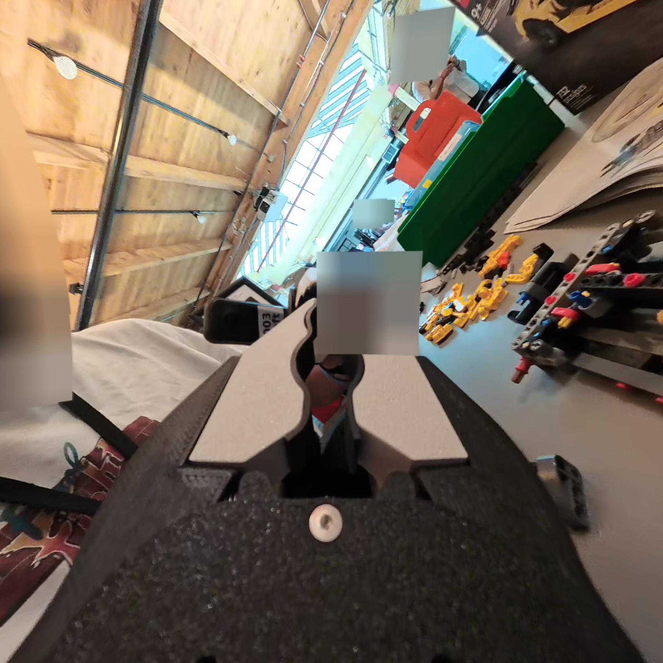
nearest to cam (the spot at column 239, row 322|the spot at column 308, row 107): spot at column 239, row 322
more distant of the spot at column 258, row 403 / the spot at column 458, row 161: spot at column 458, row 161
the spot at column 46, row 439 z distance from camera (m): 0.236
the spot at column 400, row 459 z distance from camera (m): 0.064
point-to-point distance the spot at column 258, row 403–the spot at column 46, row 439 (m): 0.281
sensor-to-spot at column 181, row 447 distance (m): 0.066
